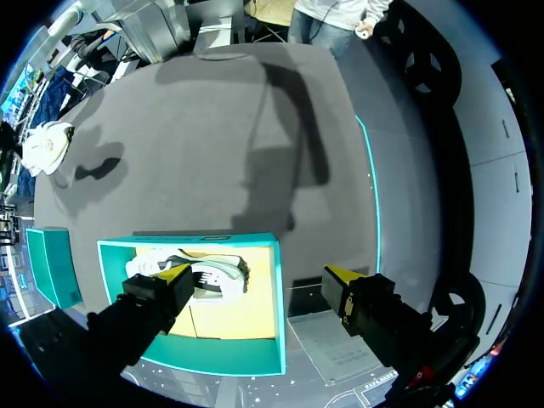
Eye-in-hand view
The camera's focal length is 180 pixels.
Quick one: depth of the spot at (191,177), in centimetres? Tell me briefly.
39.9 cm or so.

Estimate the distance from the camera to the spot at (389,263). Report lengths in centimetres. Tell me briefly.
That's 122.5 cm.

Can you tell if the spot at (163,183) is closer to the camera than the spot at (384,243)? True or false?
true

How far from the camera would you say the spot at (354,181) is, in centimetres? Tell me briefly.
The camera is 42.2 cm from the spot at (354,181).

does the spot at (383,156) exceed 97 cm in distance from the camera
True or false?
true

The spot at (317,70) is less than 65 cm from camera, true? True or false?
true

